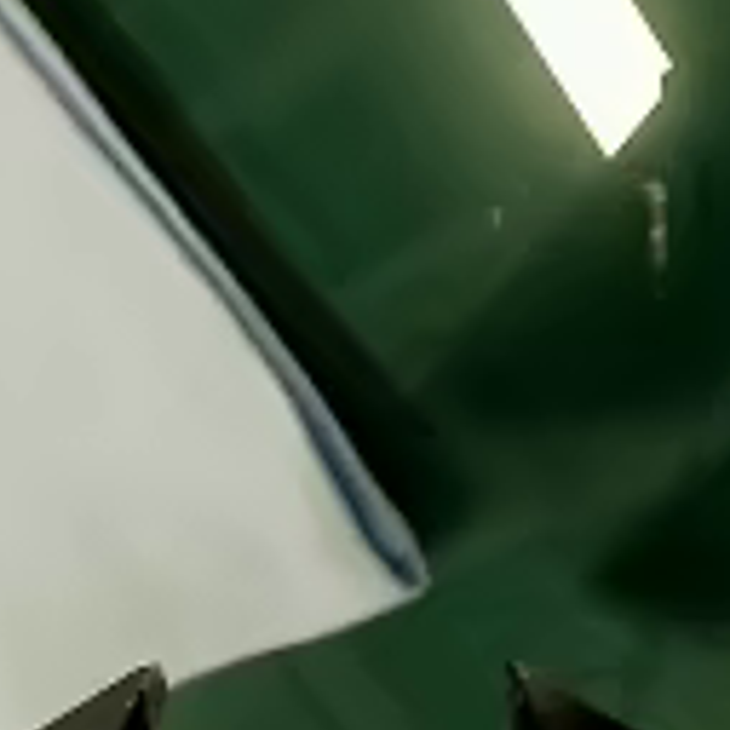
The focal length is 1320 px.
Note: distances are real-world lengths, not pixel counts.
As the crow flies, pixel 428,468 to pixel 514,566 is 2.0 cm.
Pixel 514,566 appears at a camera distance of 20.0 cm.
Pixel 324,658 and pixel 399,439 are 5.0 cm apart.
Between pixel 324,658 and pixel 163,106, the one that comes first in depth is pixel 163,106.
The distance from the camera to pixel 261,204 is 19.0 cm.
Pixel 399,439 lies at roughly 19.9 cm from the camera.
Seen from the camera, pixel 479,25 lies at a depth of 16.6 cm.
